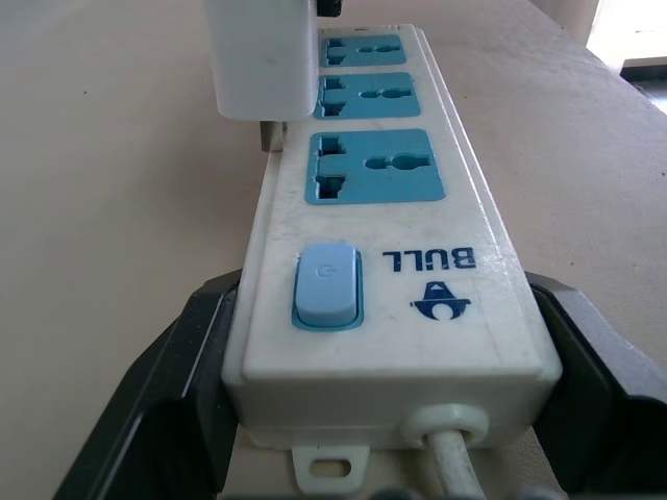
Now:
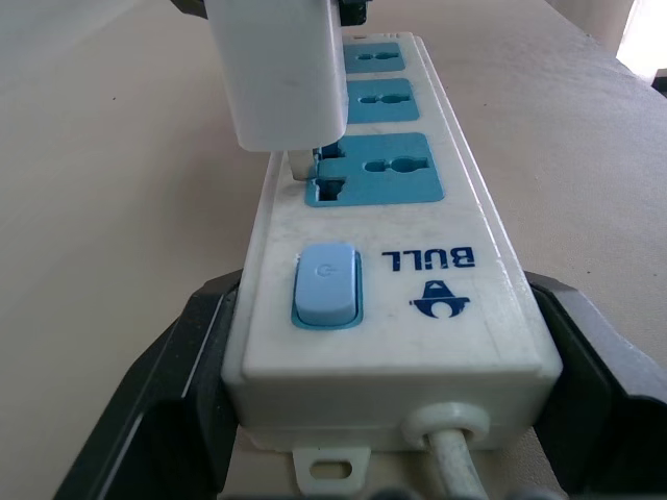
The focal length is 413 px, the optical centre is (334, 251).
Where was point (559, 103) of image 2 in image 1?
[537, 95]
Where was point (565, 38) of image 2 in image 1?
[540, 30]
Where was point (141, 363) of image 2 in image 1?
on the gripper
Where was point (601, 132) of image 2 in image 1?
[579, 124]
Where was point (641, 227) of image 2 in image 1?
[620, 218]
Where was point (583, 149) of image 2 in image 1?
[561, 141]
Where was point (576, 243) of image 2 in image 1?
[559, 234]
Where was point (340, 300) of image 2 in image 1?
[341, 301]
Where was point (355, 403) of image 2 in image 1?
[353, 405]
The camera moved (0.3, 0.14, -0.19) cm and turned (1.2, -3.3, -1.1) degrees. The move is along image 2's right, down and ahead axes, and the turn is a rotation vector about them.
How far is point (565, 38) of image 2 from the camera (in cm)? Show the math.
Match in image 1: (540, 30)
Lens distortion: small
Corrected for the turn = (540, 30) rotated by (-1.2, 3.3, 1.1) degrees = (572, 39)
Parallax in x = 572 - 565 = 7 px, too small to triangulate
Depth by eye ≈ 24.3 cm
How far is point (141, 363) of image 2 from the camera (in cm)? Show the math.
Match in image 1: it moves with the camera, so can't triangulate
Depth by eye ≈ 6.4 cm
